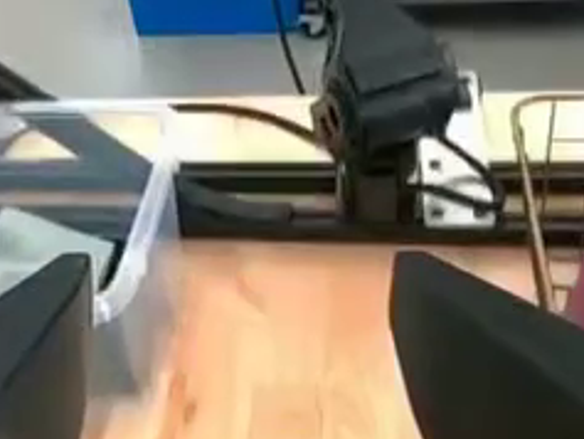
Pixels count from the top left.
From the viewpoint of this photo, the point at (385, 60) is 515 mm away.
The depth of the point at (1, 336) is 75 mm.
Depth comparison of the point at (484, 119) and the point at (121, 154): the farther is the point at (484, 119).
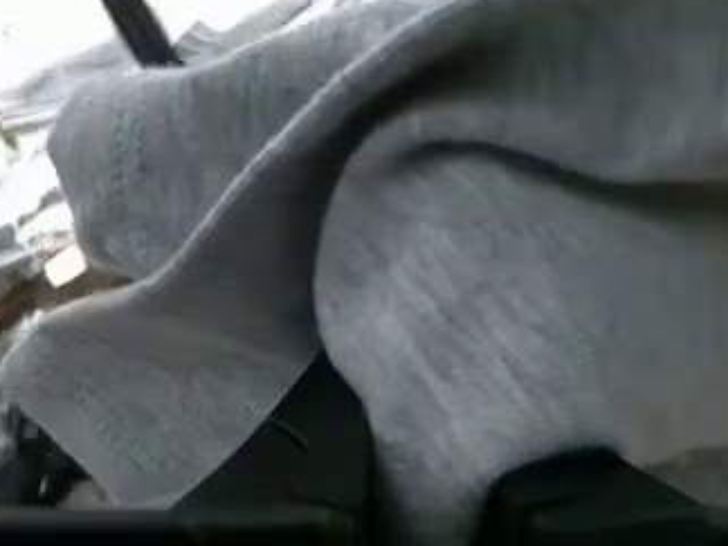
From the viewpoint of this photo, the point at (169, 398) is 120 mm away.
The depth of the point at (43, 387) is 124 mm.
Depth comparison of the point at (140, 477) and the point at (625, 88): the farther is the point at (140, 477).
